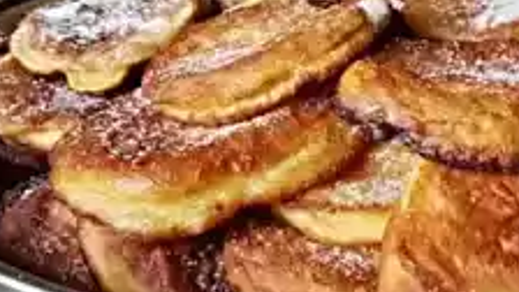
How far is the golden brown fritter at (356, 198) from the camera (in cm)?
56.7
